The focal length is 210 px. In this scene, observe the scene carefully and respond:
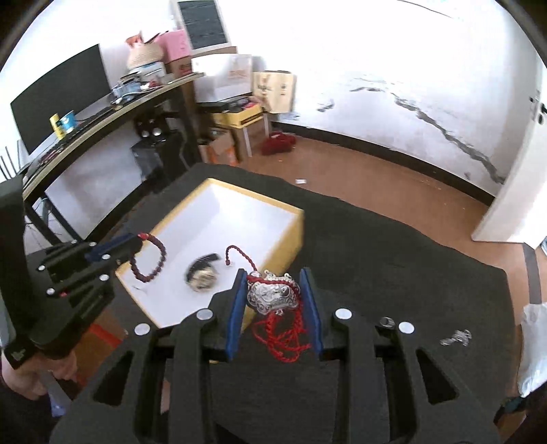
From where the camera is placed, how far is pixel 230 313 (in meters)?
0.083

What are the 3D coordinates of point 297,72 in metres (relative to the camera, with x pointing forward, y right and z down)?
(1.289, 0.176, -1.155)

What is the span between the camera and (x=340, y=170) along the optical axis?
4.467 feet

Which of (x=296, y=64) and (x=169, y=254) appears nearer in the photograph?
(x=169, y=254)

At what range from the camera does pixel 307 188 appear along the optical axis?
49.74 inches

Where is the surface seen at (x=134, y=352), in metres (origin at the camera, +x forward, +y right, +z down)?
(0.052, -0.050, 0.046)

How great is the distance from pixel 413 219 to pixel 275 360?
111.7 cm

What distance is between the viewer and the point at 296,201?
556mm

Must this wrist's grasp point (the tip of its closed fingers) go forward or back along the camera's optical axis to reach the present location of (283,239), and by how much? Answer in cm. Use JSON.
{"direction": "forward", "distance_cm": 22.8}

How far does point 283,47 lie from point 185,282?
1.664 meters

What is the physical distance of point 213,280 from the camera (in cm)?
40.7

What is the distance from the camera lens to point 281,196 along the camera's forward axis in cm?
57.3

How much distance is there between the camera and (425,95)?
0.905m

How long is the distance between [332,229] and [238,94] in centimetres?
134.6

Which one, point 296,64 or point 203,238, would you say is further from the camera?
point 296,64

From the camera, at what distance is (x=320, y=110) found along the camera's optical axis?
1442mm

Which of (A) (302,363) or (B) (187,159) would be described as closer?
(A) (302,363)

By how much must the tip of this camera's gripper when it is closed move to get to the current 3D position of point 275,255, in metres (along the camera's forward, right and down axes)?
(0.222, 0.000, 0.017)

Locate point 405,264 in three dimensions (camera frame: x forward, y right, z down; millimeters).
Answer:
(399, 295, 91)

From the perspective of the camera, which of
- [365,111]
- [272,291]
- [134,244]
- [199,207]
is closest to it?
[272,291]

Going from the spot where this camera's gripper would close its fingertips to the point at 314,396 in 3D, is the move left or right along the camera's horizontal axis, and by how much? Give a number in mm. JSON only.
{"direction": "right", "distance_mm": 65}

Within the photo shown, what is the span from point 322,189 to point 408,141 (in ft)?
2.573

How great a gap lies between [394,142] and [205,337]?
165.2 centimetres

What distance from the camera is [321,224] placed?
497mm

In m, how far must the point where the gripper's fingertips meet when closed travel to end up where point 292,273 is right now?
0.300

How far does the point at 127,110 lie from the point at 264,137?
1123mm

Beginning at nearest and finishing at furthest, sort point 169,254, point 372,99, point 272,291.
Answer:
point 272,291, point 169,254, point 372,99
